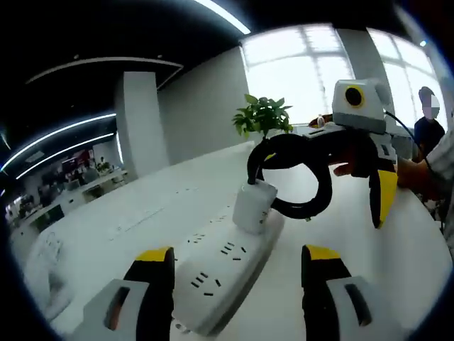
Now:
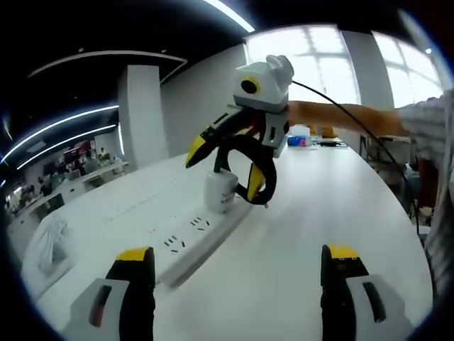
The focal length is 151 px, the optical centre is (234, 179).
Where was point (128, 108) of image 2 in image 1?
[125, 116]
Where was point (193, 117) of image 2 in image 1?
[192, 123]
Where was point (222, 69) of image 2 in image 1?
[219, 73]
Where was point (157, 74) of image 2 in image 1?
[153, 81]
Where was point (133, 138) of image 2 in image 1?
[131, 146]
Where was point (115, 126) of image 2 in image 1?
[114, 134]
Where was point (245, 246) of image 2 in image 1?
[291, 272]
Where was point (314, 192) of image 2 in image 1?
[342, 197]
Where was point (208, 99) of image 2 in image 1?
[207, 104]
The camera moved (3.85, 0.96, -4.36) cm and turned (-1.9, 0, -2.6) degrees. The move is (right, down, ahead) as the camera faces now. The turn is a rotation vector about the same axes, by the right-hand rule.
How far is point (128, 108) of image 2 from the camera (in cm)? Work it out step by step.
Match in image 1: (125, 116)
Lens distortion: too large to triangulate
Depth by eye ≈ 184.5 cm
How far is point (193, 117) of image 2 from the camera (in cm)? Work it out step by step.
Match in image 1: (192, 123)
Lens distortion: too large to triangulate
Depth by eye ≈ 282.9 cm
